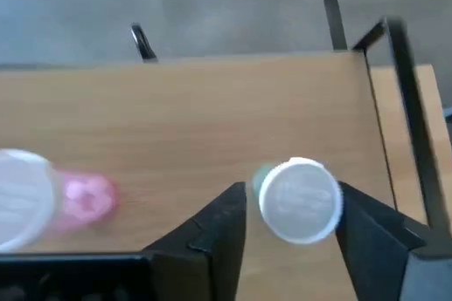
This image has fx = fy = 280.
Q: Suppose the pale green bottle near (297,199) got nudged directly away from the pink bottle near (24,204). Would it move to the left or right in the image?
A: Right
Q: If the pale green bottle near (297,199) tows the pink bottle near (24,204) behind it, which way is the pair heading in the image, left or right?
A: Right
